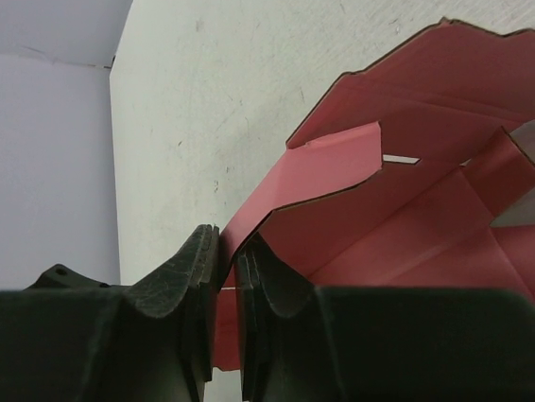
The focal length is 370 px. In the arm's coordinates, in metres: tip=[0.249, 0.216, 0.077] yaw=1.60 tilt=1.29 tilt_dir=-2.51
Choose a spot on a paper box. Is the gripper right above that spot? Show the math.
Paper box: pixel (439, 217)
Going straight down, the gripper lands at: (362, 215)
Gap right in the image ≈ 0.044 m
Gap up in the image ≈ 0.002 m
Image right, in the arm's axes = (cos(yaw), sin(yaw)) = (cos(1.60), sin(1.60)) = (-0.029, 1.000)
Image up, in the arm's axes = (-sin(yaw), cos(yaw)) = (-1.000, -0.029)
Move = gap right * image right + gap up * image up = 0.044 * (-0.029, 1.000) + 0.002 * (-1.000, -0.029) = (-0.003, 0.044) m
Target = tip + move = (0.249, 0.216) + (-0.003, 0.044) = (0.246, 0.260) m
Distance to move = sqrt((-0.003)^2 + 0.044^2) = 0.044 m
Lined up (within 0.02 m)? 0.044 >= 0.02, so no
